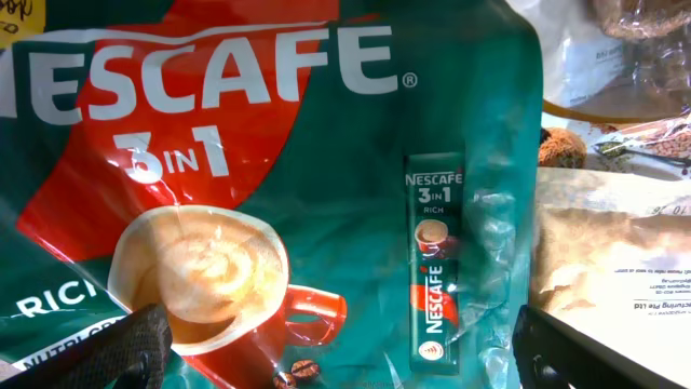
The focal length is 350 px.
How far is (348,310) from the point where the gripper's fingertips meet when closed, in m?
0.020

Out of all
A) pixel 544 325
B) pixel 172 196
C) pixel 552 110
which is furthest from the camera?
pixel 552 110

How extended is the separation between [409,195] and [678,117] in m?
0.127

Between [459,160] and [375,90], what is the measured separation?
2.9 centimetres

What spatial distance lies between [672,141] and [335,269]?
0.158 metres

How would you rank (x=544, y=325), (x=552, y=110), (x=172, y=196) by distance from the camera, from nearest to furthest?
1. (x=544, y=325)
2. (x=172, y=196)
3. (x=552, y=110)

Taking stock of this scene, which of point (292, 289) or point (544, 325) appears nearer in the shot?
point (544, 325)

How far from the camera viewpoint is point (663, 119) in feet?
0.466

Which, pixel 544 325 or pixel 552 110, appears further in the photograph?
pixel 552 110

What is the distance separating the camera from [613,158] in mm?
159

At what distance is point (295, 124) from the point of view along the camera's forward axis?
0.308 feet

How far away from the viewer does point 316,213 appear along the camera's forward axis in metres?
0.103

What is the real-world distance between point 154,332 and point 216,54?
0.241 ft

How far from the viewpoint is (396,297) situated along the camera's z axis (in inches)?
4.34

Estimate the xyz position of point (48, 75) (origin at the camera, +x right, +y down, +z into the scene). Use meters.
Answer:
(-0.081, -0.033, 0.096)

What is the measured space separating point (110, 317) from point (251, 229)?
57mm

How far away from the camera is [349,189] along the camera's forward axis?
3.92 inches

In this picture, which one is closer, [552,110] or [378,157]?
[378,157]

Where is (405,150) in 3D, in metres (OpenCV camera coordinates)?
(0.017, -0.011, 0.095)

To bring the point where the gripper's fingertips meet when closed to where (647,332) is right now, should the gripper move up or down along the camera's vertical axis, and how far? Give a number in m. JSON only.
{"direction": "down", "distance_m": 0.031}

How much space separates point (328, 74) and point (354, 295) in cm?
6.8

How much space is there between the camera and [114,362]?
7.2 cm

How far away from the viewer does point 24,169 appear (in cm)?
9.5

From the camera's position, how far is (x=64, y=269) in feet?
0.347

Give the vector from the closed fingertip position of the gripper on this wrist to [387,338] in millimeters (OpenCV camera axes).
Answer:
(15, 13, 21)

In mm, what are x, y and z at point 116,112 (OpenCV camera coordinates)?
(-62, -22, 95)

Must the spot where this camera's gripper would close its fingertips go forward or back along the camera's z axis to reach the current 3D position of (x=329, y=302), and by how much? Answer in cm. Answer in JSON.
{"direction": "forward", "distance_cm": 2.0}
